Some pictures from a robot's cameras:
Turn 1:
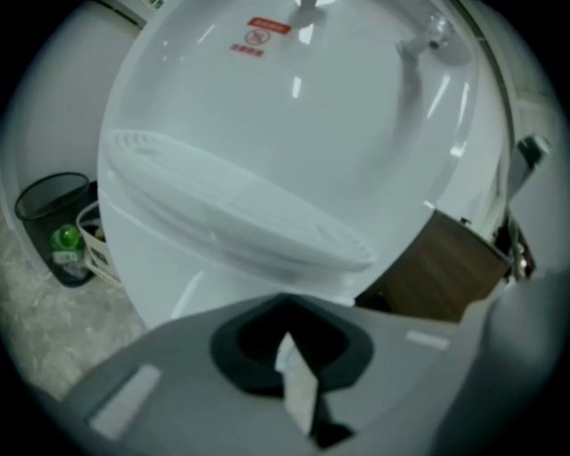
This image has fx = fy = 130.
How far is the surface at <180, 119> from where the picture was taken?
Estimated at 7.3 cm.
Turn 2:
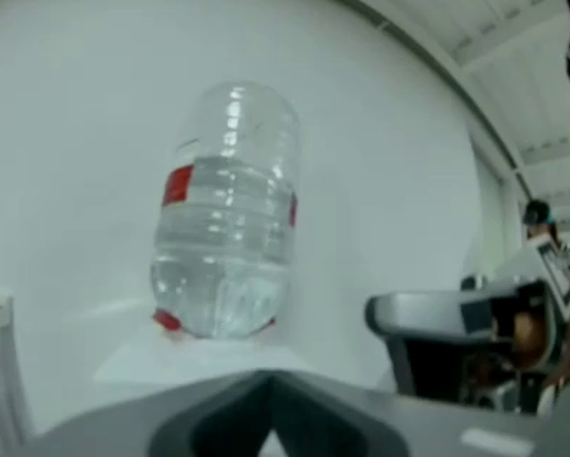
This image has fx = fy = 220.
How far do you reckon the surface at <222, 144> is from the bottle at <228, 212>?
Straight line: 10.5 cm.
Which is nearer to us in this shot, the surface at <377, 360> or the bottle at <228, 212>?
The bottle at <228, 212> is the nearer one.
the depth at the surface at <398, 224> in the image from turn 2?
It's about 85.0 cm away.
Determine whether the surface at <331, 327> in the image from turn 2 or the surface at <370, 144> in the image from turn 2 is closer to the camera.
The surface at <331, 327> in the image from turn 2, by the look of it.
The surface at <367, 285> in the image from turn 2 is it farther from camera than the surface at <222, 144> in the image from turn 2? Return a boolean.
True
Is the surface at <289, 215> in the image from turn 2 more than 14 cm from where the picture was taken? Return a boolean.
True
